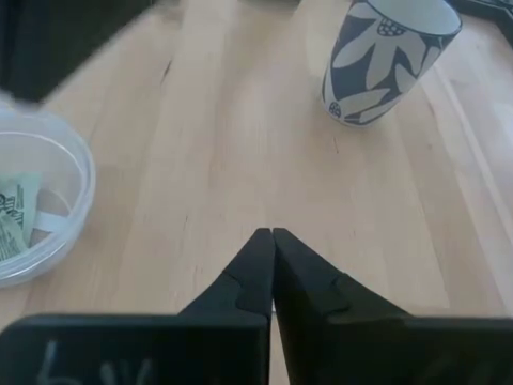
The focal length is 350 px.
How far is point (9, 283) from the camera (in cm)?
19.1
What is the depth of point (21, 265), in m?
0.16
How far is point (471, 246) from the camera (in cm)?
28.6
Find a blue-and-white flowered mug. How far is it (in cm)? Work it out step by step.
Pixel: (382, 54)
Edges: (343, 20), (417, 82)
Span in the image = √((417 − 343)² + (82 − 20)²) = 97 px
Physical span ≈ 8.0 cm
Distance from the camera = focal length × physical span / span in the image = 350 × 8.0 / 97 = 28.9 cm
